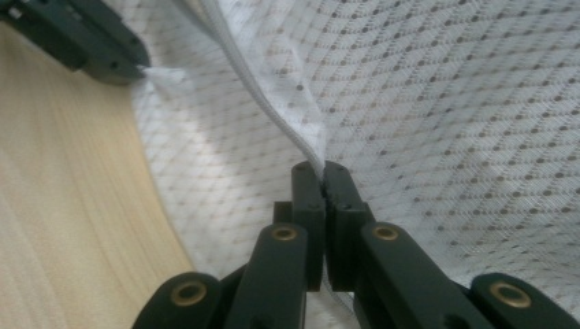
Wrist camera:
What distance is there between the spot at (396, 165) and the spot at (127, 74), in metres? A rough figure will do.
0.13m
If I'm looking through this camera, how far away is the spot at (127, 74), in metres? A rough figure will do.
0.14m
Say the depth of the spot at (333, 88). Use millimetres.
135mm
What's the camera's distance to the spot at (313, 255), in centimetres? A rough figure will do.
8cm
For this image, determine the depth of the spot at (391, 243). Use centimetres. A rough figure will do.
7cm
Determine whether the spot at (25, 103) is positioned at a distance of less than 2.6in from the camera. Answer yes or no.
No
